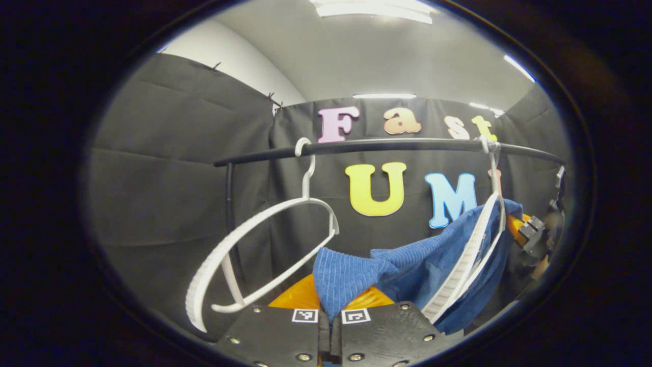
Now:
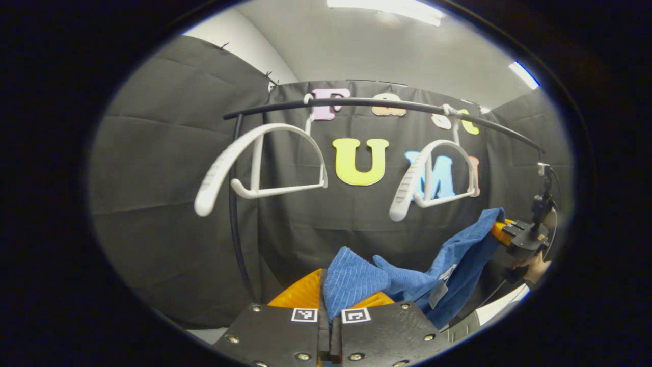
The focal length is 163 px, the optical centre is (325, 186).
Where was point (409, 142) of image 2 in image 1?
[427, 163]
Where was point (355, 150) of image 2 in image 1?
[370, 177]
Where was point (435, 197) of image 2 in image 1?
[458, 219]
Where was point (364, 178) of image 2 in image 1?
[382, 207]
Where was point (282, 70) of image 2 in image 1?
[286, 89]
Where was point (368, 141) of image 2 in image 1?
[383, 166]
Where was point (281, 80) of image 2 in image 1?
[286, 102]
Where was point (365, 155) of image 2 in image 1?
[382, 182]
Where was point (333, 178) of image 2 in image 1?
[348, 211]
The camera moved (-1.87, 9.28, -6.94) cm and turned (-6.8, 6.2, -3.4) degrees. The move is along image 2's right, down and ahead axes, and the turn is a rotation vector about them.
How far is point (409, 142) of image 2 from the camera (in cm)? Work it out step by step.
Match in image 1: (427, 163)
Lens distortion: too large to triangulate
Depth: about 88.4 cm
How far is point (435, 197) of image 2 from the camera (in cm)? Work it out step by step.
Match in image 1: (458, 219)
Lens distortion: too large to triangulate
Depth: about 78.1 cm
